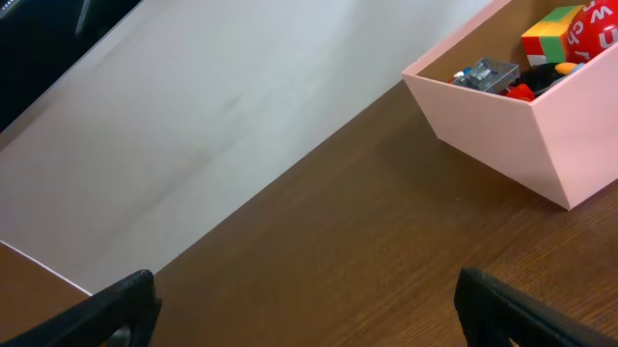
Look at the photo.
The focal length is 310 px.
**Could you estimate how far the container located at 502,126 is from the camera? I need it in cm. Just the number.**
23.7

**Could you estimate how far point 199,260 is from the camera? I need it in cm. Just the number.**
60.5

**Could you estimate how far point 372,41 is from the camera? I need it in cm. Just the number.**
58.8

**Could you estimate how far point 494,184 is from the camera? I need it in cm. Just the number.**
29.7

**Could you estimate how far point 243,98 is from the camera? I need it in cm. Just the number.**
59.0

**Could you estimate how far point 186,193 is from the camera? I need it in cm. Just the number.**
64.4

